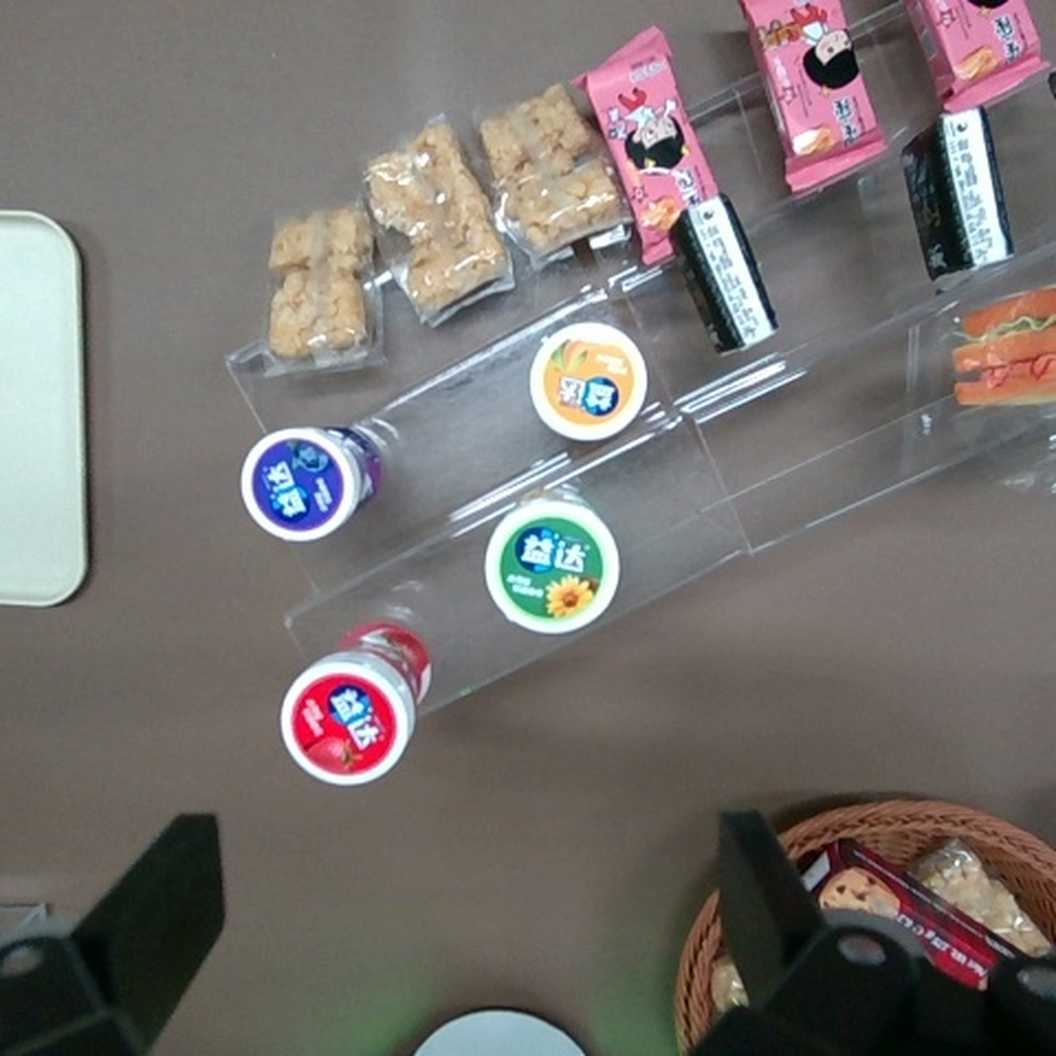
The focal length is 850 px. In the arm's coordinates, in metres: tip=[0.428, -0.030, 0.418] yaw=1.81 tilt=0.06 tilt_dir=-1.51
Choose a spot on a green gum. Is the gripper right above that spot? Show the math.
Green gum: at (555, 564)
Spot straight below the gripper: (538, 602)
Error right in the image ≈ 0.008 m
Error up in the image ≈ 0.016 m
Image right, in the arm's axes = (cos(yaw), sin(yaw)) = (cos(1.81), sin(1.81)) = (-0.237, 0.972)
Image up, in the arm's axes = (-sin(yaw), cos(yaw)) = (-0.972, -0.237)
Move = error right × image right + error up × image up = 0.008 × (-0.237, 0.972) + 0.016 × (-0.972, -0.237) = (-0.017, 0.004) m
Target = tip + move = (0.428, -0.030) + (-0.017, 0.004) = (0.411, -0.026) m
Length of the move = √((-0.017)² + 0.004²) = 0.017 m
Lined up (within 0.02 m)? 0.017 < 0.02, so yes
